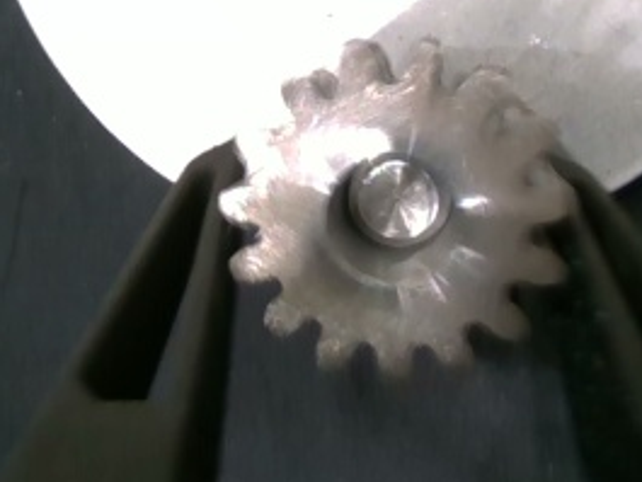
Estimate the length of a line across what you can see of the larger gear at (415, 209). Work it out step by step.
True span: about 4.4 cm
Edge pixels: (221, 203), (565, 214)
Apparent span = sqrt((565 - 221)^2 + (214 - 203)^2) = 344 px
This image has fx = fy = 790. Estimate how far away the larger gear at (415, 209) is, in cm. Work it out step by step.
Depth = focal length * true span / apparent span = 790 * 4.4 / 344 = 10.1 cm
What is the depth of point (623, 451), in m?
0.082
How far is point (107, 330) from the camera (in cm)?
8.3
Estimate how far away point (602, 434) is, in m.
0.089
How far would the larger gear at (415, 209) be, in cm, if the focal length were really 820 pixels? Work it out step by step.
Depth = focal length * true span / apparent span = 820 * 4.4 / 344 = 10.5 cm
